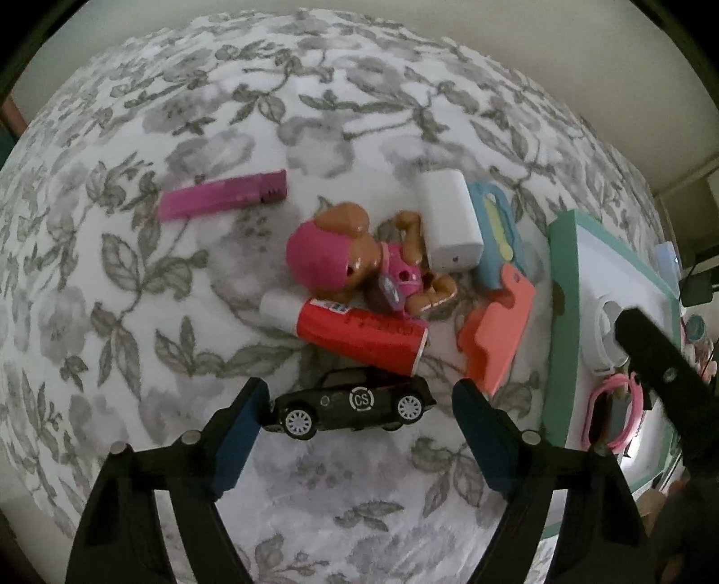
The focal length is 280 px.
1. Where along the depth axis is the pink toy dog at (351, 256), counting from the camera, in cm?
It's roughly 11.1 centimetres from the lens.
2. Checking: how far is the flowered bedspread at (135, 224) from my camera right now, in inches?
The depth is 5.1 inches.
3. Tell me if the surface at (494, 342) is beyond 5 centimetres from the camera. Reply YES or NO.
YES.
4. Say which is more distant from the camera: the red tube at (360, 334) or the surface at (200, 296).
The surface at (200, 296), I'd say.
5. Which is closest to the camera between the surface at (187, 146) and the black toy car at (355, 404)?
It looks like the black toy car at (355, 404) is nearer.
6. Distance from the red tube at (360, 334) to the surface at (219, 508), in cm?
Close to 12.6 centimetres.
